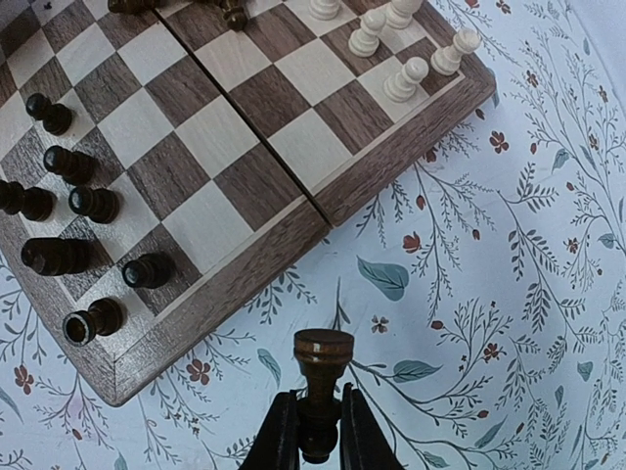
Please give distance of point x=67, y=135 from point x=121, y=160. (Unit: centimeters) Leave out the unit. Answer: 3.7
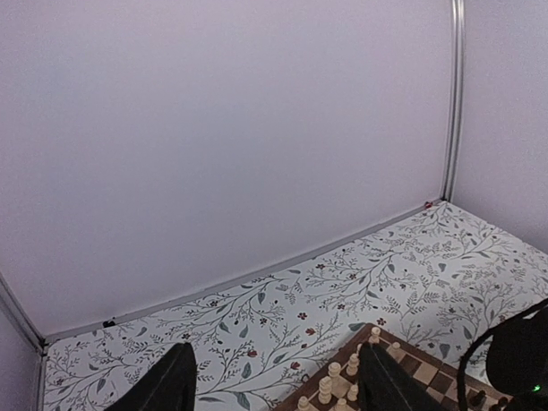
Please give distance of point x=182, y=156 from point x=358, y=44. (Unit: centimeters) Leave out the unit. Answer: 42.5
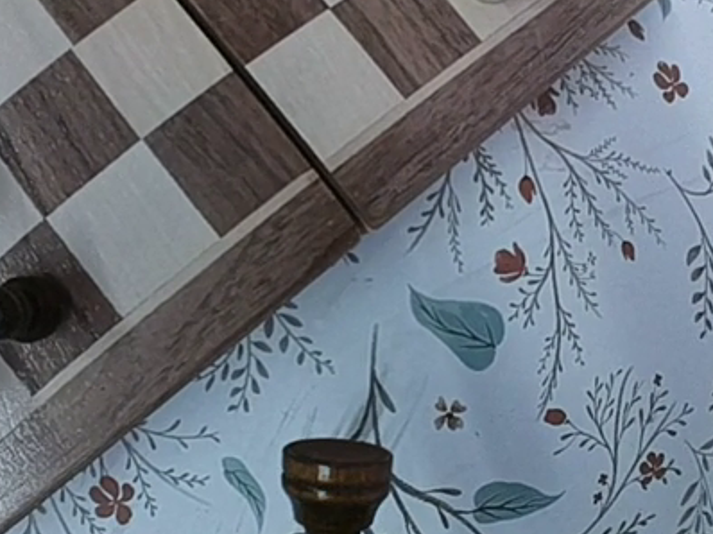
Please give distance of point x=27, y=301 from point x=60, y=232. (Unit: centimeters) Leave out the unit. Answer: 2.1
